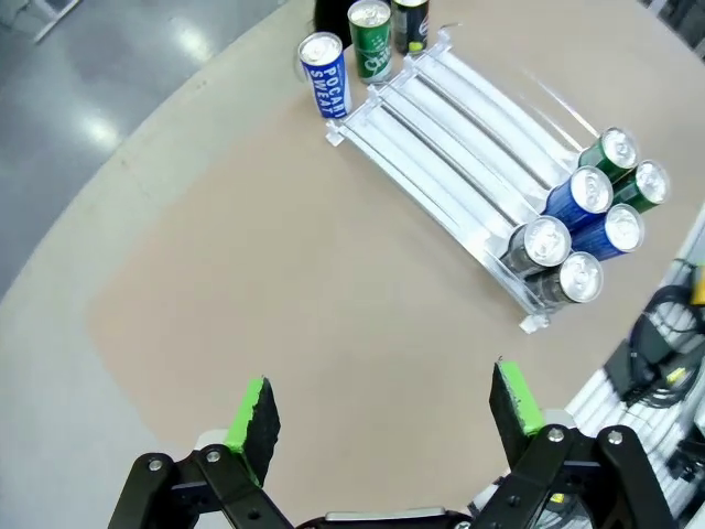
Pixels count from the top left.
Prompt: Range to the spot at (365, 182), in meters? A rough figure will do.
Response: 0.53 m.

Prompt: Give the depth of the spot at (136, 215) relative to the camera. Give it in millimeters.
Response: 1506 mm.

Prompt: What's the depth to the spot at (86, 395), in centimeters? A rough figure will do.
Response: 103 cm.

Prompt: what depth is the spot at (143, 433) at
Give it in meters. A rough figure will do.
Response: 0.83 m.

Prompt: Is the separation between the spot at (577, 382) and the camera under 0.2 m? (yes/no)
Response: No.

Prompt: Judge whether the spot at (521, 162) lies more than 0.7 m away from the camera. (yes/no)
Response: No.

